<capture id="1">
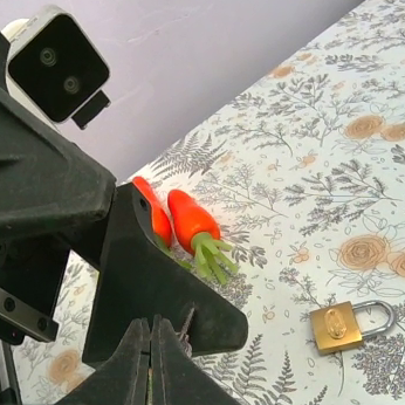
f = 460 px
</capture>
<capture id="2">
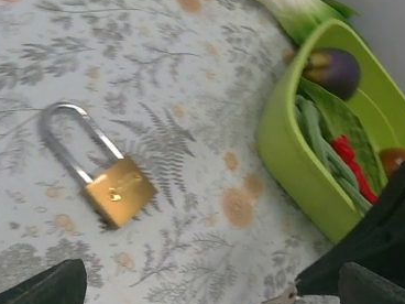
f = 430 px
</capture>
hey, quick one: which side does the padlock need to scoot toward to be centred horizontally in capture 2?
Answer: right
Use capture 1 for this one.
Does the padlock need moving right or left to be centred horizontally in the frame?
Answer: left
